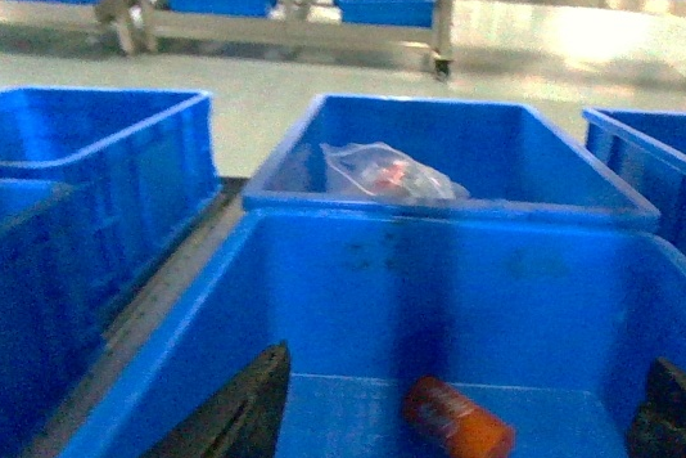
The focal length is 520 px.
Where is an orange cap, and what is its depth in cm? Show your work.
Position in the image: (461, 427)
Endpoints: (443, 446), (474, 403)
Apparent size = sqrt((474 - 443)^2 + (446 - 403)^2) = 53 px
True size: about 4.0 cm
Distance from the camera = focal length * true size / apparent size = 520 * 4.0 / 53 = 39.2 cm
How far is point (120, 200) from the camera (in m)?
0.56
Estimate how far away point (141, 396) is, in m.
0.22
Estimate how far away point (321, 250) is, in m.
0.41
